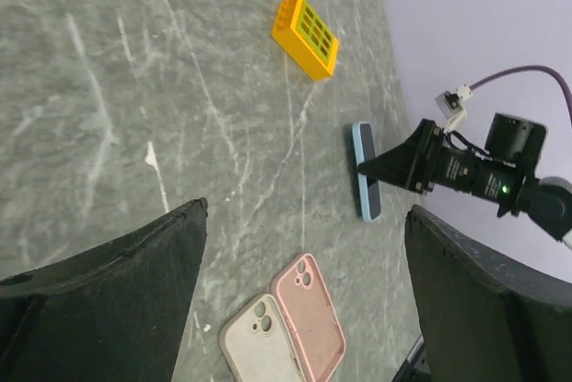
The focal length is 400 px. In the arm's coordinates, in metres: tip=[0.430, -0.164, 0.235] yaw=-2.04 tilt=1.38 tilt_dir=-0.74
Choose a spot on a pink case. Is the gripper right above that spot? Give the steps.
Pink case: pixel (298, 289)
Spot straight below the gripper: (56, 250)
Offset right in the picture ≈ 0.268 m
Offset up in the picture ≈ -0.013 m
Picture right, in the arm's axes = (cos(yaw), sin(yaw)) = (cos(-2.04), sin(-2.04)) = (-0.452, -0.892)
Picture up, in the arm's axes = (-sin(yaw), cos(yaw)) = (0.892, -0.452)
Move = offset right × picture right + offset up × picture up = 0.268 × (-0.452, -0.892) + (-0.013) × (0.892, -0.452) = (-0.133, -0.233) m
New position = tip + move = (0.430, -0.164) + (-0.133, -0.233) = (0.297, -0.397) m
Distance to move = √((-0.133)² + (-0.233)²) = 0.268 m
Lined up (within 0.02 m)? 0.268 ≥ 0.02, so no
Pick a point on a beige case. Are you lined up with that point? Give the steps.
Beige case: pixel (255, 344)
Spot straight below the gripper: (56, 250)
Offset right in the picture ≈ 0.202 m
Offset up in the picture ≈ -0.070 m
Picture right, in the arm's axes = (cos(yaw), sin(yaw)) = (cos(-2.04), sin(-2.04)) = (-0.452, -0.892)
Picture up, in the arm's axes = (-sin(yaw), cos(yaw)) = (0.892, -0.452)
Move = offset right × picture right + offset up × picture up = 0.202 × (-0.452, -0.892) + (-0.070) × (0.892, -0.452) = (-0.154, -0.149) m
New position = tip + move = (0.430, -0.164) + (-0.154, -0.149) = (0.276, -0.313) m
Distance to move = √((-0.154)² + (-0.149)²) = 0.214 m
Lined up (within 0.02 m)? 0.214 ≥ 0.02, so no
